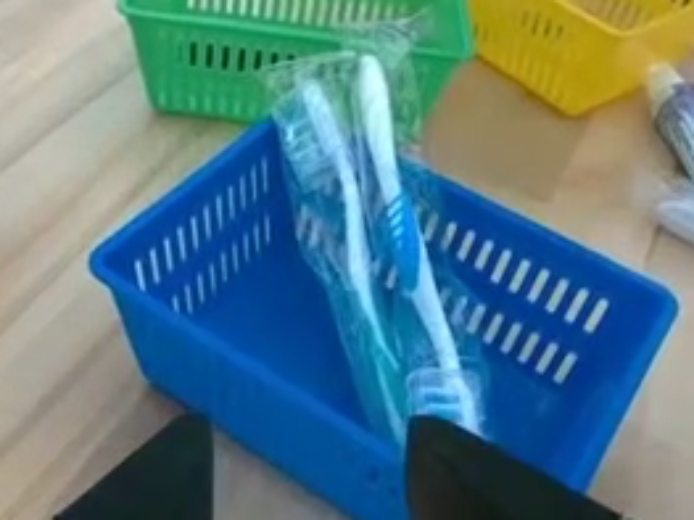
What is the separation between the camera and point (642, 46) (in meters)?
0.433

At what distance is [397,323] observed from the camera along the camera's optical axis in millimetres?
281

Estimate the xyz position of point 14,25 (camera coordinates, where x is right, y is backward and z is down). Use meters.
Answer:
(-0.175, -0.437, -0.124)

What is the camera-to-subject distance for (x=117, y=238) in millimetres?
257

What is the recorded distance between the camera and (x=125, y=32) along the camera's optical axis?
447 mm

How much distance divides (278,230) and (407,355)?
0.305 ft

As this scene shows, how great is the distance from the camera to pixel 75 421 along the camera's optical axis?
27.4 cm

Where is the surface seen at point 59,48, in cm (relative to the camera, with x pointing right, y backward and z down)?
(-14.8, -42.7, -10.8)

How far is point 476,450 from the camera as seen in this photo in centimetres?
9.4

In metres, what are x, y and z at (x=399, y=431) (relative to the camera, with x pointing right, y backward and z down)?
(0.015, -0.262, 0.052)

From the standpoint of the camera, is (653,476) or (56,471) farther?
(653,476)

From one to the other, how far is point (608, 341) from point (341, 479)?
0.106 m

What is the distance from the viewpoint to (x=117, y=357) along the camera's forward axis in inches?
11.64

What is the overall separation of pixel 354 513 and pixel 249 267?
11.0 centimetres

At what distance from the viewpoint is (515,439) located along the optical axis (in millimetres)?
301

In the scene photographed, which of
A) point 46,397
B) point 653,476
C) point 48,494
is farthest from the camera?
point 653,476

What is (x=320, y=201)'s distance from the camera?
0.970 ft

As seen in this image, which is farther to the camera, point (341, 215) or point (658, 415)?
point (658, 415)

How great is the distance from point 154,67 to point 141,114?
0.030 meters

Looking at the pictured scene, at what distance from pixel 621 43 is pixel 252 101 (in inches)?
6.75

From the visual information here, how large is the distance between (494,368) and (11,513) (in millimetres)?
176

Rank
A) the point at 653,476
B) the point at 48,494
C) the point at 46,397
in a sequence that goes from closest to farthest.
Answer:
the point at 48,494 < the point at 46,397 < the point at 653,476

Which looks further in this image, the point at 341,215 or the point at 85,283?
the point at 85,283
